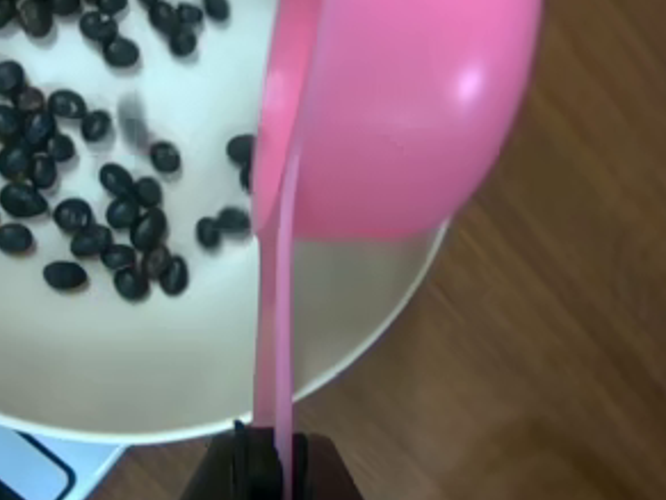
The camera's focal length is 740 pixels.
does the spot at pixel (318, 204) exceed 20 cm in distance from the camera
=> No
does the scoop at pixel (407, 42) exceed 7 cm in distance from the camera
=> Yes
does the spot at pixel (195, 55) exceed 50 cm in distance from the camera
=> No
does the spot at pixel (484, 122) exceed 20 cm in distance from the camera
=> No
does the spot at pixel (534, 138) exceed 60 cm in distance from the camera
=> No
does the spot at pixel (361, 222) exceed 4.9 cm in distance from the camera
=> Yes
